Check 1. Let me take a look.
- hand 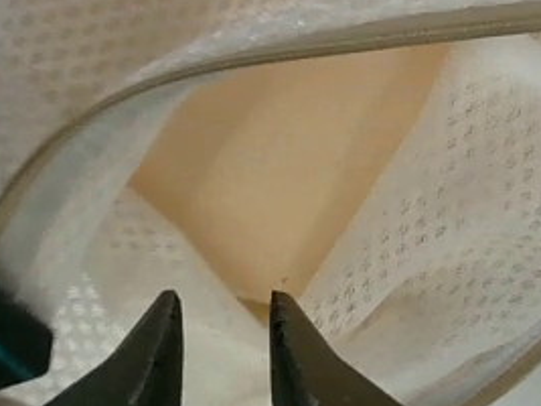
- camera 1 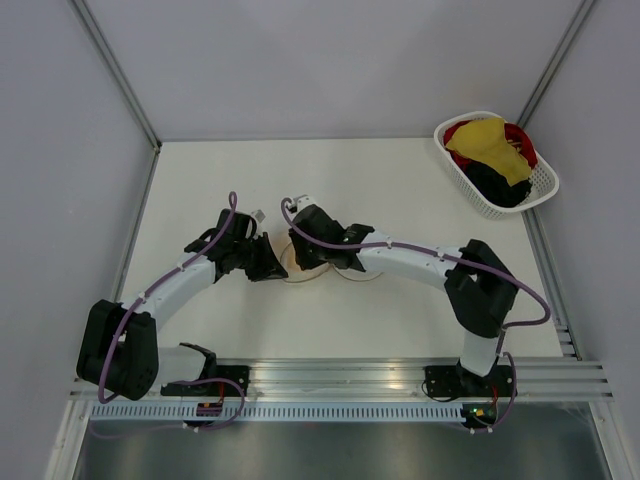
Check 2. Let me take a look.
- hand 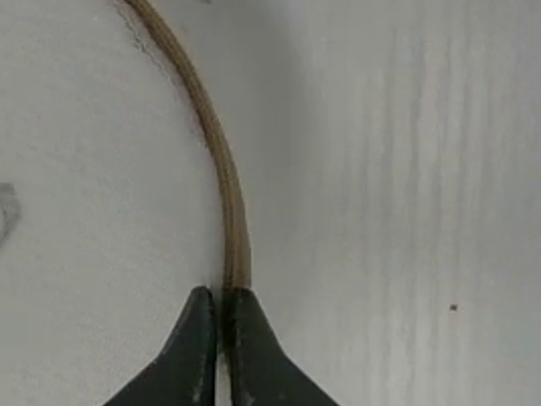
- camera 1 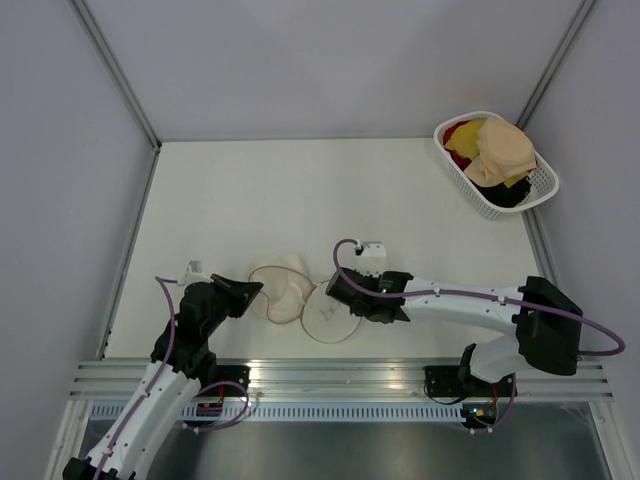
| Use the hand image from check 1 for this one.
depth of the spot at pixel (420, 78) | 18 cm |
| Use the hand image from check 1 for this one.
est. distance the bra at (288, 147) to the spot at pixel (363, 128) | 2 cm |
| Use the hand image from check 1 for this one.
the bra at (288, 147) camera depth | 18 cm |
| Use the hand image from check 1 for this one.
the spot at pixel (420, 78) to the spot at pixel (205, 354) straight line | 8 cm |
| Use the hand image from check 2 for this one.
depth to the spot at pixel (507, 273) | 20 cm |
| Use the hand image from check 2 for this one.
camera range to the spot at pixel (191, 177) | 19 cm |
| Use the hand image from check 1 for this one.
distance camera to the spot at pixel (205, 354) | 19 cm |
